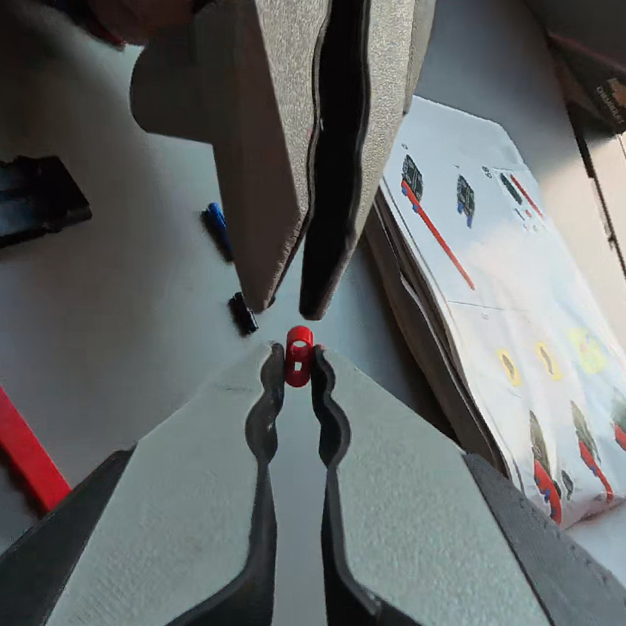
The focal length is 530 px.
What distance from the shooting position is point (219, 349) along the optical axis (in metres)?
0.198

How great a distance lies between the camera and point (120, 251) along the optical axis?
191mm

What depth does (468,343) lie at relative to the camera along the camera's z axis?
0.248 meters

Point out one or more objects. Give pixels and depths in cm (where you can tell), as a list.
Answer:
- blue pin (217, 229)
- small black pin (244, 312)
- open instruction booklet (522, 318): 31.3 cm

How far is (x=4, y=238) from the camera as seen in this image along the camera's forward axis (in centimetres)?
16.2

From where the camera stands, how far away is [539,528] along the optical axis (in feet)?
0.254

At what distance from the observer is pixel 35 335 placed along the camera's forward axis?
0.525ft

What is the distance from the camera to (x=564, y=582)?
0.068 meters
